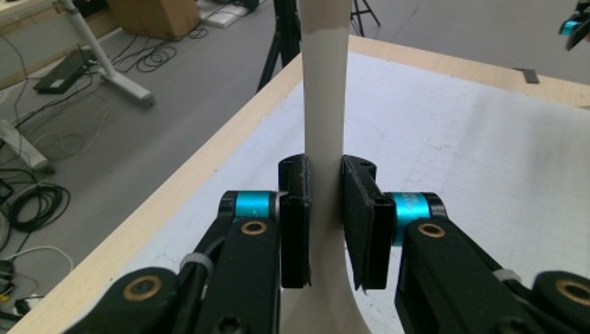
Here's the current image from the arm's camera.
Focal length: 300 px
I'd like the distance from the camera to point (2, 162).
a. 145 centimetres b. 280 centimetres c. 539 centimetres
a. 145 centimetres
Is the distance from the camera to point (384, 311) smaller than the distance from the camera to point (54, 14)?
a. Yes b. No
a. Yes
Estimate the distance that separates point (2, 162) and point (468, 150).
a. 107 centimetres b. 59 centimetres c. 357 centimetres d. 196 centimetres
d. 196 centimetres
